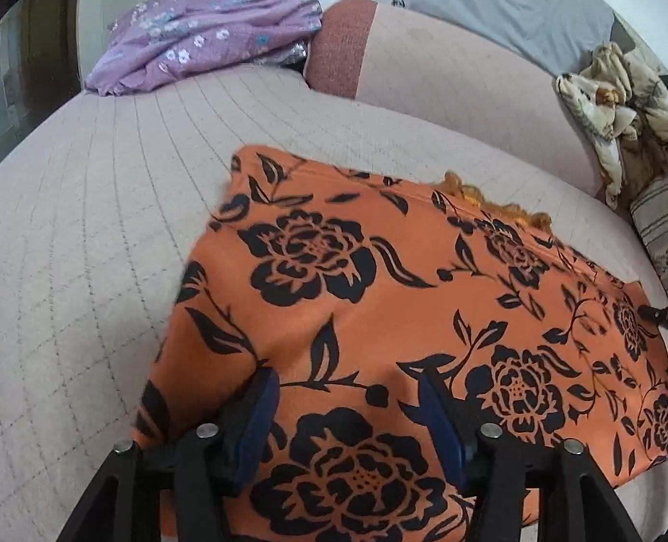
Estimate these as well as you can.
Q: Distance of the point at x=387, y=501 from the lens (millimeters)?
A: Around 92 millimeters
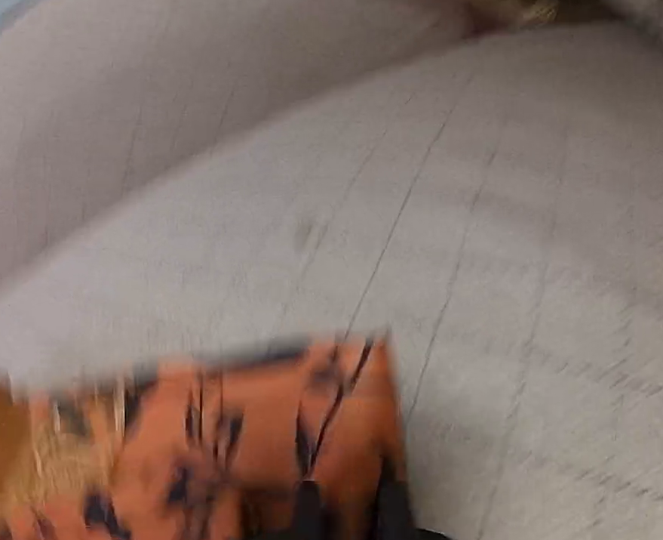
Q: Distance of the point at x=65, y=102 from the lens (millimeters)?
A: Around 309 millimeters
